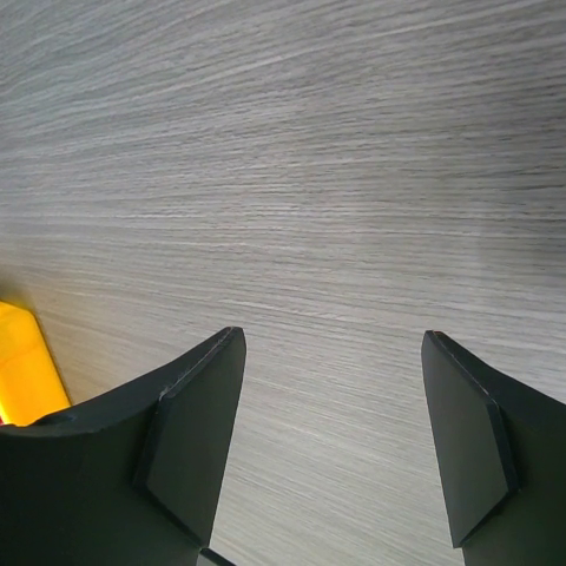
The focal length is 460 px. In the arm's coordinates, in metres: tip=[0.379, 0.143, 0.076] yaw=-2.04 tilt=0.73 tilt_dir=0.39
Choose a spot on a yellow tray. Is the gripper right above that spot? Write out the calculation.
Yellow tray: pixel (2, 339)
Where the gripper would land: (415, 275)
Gap right in the picture ≈ -0.401 m
Gap up in the picture ≈ -0.152 m
Picture right, in the arm's axes = (cos(yaw), sin(yaw)) = (cos(-2.04), sin(-2.04)) = (-0.452, -0.892)
Picture up, in the arm's axes = (-sin(yaw), cos(yaw)) = (0.892, -0.452)
Move = gap right × picture right + gap up × picture up = -0.401 × (-0.452, -0.892) + (-0.152) × (0.892, -0.452) = (0.046, 0.426) m
Target = tip + move = (0.379, 0.143) + (0.046, 0.426) = (0.425, 0.569) m
Length of the move = √(0.046² + 0.426²) = 0.428 m
Lined up (within 0.02 m)? 0.428 ≥ 0.02, so no
